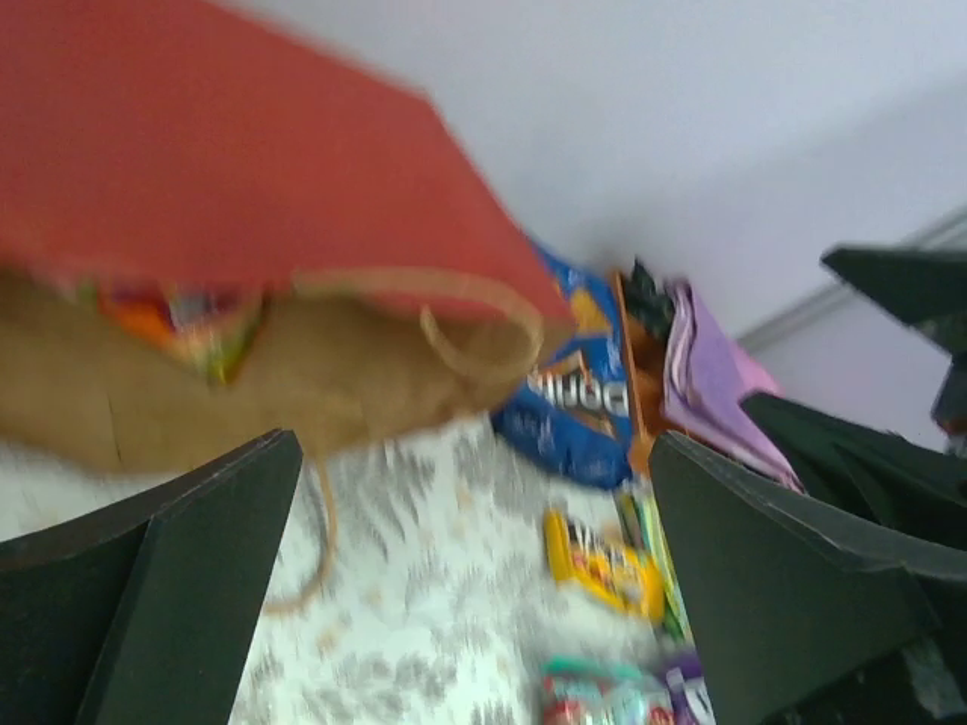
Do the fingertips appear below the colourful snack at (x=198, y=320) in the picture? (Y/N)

Y.

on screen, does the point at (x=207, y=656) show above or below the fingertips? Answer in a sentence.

In the image, the point at (x=207, y=656) is below the fingertips.

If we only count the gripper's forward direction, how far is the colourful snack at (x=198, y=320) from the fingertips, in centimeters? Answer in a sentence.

Projected onto the approach axis, the distance from the fingertips to the colourful snack at (x=198, y=320) comes to 16.2 cm.

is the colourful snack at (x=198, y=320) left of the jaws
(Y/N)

Y

